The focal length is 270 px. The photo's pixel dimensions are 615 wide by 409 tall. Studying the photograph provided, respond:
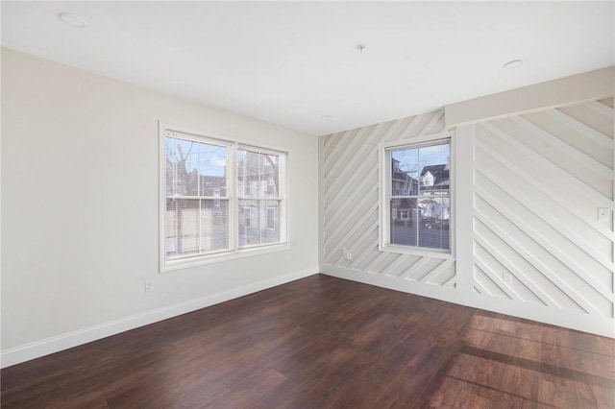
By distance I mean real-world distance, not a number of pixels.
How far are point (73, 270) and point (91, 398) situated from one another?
122 cm

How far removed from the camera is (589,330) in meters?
2.76

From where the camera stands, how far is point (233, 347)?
2.52 m

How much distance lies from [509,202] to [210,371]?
142 inches

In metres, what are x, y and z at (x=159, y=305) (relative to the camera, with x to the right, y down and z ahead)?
(-1.70, 1.17, 3.11)

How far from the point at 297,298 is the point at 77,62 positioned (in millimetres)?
3545

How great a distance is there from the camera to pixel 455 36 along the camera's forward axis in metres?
2.12

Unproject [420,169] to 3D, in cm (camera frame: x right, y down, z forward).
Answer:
(171, -53, 408)

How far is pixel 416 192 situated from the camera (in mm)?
4102

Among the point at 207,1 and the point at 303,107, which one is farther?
the point at 303,107

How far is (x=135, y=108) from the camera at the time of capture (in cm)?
294

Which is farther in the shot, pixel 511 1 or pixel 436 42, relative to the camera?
pixel 436 42

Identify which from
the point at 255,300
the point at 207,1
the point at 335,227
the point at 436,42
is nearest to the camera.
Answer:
the point at 207,1

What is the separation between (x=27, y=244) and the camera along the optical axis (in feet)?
7.57

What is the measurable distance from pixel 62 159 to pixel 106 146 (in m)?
0.37

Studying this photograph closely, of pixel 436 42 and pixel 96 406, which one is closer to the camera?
pixel 96 406

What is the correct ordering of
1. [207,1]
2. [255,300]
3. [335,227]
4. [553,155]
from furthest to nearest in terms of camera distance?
[335,227] → [255,300] → [553,155] → [207,1]

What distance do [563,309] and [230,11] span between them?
423 centimetres

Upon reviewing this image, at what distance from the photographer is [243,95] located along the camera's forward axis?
323 centimetres

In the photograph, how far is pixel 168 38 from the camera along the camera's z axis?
2.13 metres

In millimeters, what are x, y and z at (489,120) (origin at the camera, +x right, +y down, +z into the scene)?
(2244, -1036, 3326)

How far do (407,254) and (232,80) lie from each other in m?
3.31

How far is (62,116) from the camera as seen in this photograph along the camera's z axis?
2.49m
